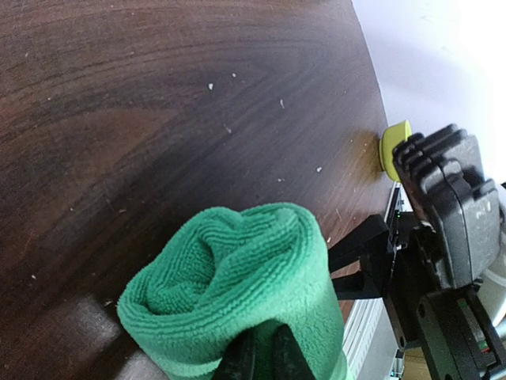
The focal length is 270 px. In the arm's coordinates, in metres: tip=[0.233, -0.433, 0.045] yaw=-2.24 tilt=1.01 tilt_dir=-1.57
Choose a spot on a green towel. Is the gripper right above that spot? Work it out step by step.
Green towel: pixel (234, 271)
Spot straight below the gripper: (198, 314)
Error right in the image ≈ -0.023 m (measured parallel to the ground, though from here the point appears right of the landing spot)
Error up in the image ≈ 0.029 m
Image right, in the arm's axes = (cos(yaw), sin(yaw)) = (cos(-2.24), sin(-2.24)) = (-0.620, -0.784)
Image up, in the arm's axes = (-sin(yaw), cos(yaw)) = (0.784, -0.620)
Move = error right × image right + error up × image up = -0.023 × (-0.620, -0.784) + 0.029 × (0.784, -0.620) = (0.037, 0.000) m
New position = tip + move = (0.233, -0.433) + (0.037, 0.000) = (0.270, -0.433) m
Distance to move = √(0.037² + 0.000²) = 0.037 m
Lined up (within 0.02 m)? 0.037 ≥ 0.02, so no
